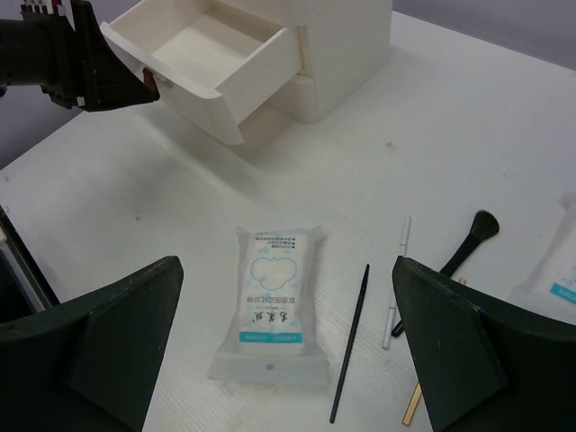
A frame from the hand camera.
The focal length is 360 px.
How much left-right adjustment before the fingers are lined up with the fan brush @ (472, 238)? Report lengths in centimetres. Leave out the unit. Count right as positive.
+20.3
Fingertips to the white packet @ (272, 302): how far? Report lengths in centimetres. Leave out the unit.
20.9
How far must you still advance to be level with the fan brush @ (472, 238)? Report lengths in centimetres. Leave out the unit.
15.0
